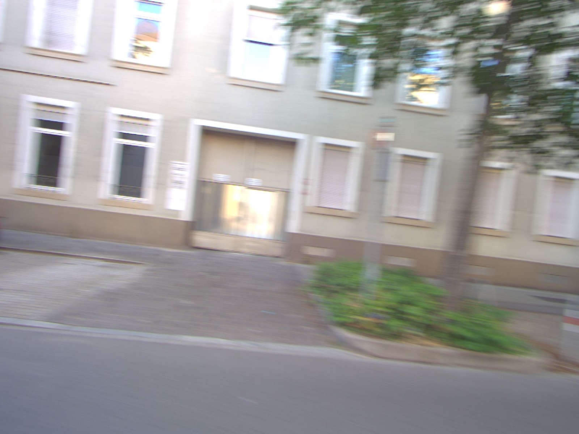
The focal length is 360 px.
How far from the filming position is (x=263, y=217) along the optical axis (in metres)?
11.6

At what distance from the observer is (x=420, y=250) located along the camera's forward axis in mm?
11235

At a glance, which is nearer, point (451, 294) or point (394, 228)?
point (451, 294)

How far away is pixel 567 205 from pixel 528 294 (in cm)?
359

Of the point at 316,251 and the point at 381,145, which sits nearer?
the point at 381,145

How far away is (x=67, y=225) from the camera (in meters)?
10.5

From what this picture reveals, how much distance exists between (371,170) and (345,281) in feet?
17.3

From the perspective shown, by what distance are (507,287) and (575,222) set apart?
324 cm

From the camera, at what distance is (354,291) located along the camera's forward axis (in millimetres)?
5951

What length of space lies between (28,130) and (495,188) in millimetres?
14502

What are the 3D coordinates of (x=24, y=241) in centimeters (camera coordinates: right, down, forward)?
(-674, 60, 908)

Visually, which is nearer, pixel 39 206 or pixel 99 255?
pixel 99 255

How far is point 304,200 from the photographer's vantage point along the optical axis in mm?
11021

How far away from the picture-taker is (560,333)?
22.6 feet

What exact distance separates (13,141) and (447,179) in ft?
43.3

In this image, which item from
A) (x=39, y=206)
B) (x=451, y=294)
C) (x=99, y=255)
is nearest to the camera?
(x=451, y=294)

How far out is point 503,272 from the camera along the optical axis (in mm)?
11417

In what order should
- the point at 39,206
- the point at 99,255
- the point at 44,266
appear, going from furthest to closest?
1. the point at 39,206
2. the point at 99,255
3. the point at 44,266

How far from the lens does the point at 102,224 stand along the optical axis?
1062 centimetres

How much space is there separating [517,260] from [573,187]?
3.08m

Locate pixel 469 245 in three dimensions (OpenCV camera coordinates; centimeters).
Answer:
(270, 41, 534)

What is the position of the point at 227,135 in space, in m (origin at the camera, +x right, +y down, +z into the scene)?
(-2.00, -2.51, 11.48)

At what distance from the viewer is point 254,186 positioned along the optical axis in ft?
37.9
